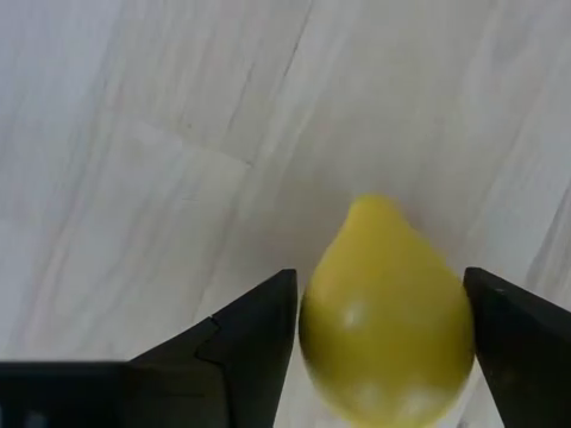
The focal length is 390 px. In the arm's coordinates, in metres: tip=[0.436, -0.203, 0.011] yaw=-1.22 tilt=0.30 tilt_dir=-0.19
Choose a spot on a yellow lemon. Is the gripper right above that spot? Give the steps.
Yellow lemon: at (386, 321)
Spot straight below the gripper: (371, 285)
Gap right in the image ~ -0.004 m
Gap up in the image ~ -0.001 m
Image right, in the arm's axes = (cos(yaw), sin(yaw)) = (cos(-1.22), sin(-1.22)) = (0.344, -0.939)
Image up, in the arm's axes = (-sin(yaw), cos(yaw)) = (0.939, 0.344)
Move = gap right * image right + gap up * image up = -0.004 * (0.344, -0.939) + (-0.001) * (0.939, 0.344) = (-0.002, 0.003) m
New position = tip + move = (0.436, -0.203) + (-0.002, 0.003) = (0.434, -0.200) m
Distance to move = sqrt((-0.002)**2 + 0.003**2) = 0.004 m
Lined up (within 0.02 m)? 0.004 < 0.02, so yes
